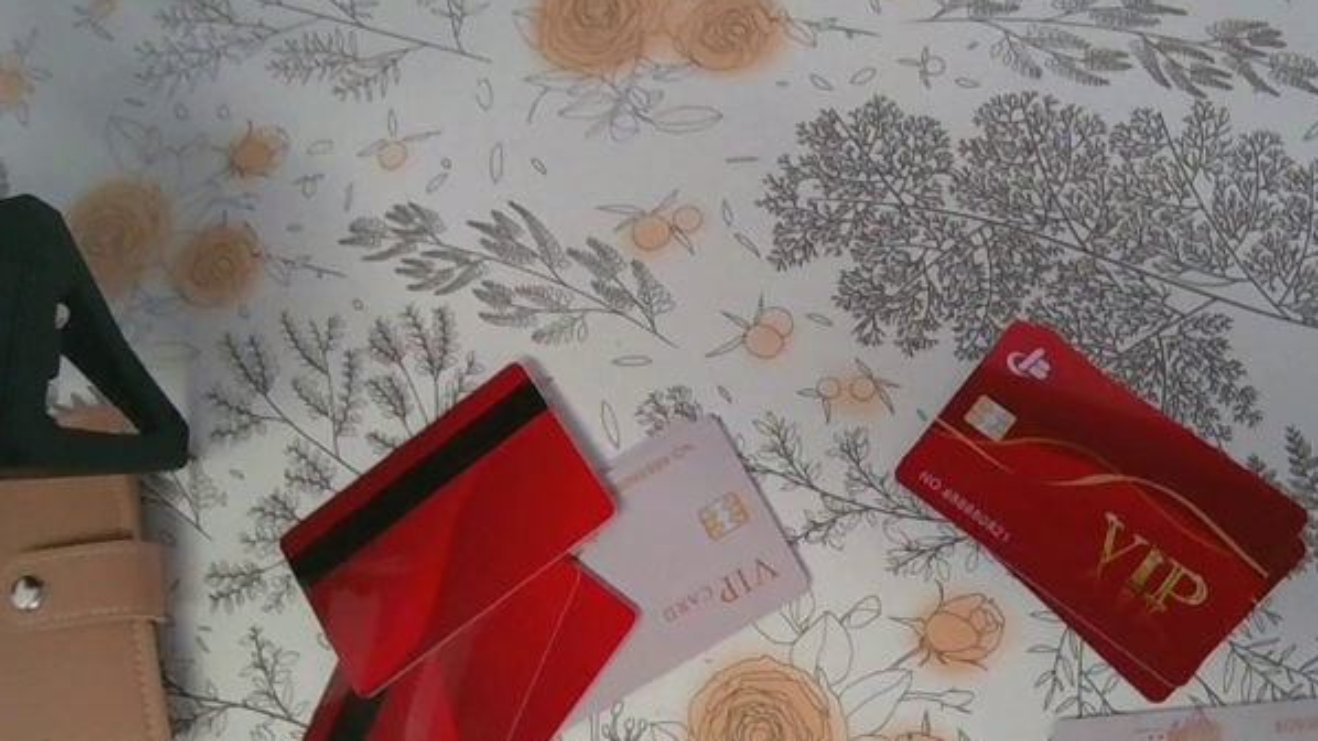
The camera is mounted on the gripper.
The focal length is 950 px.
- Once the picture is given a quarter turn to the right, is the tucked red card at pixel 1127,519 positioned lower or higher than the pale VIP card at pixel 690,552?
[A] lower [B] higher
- A
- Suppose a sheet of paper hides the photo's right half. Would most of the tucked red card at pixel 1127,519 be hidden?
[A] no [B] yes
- B
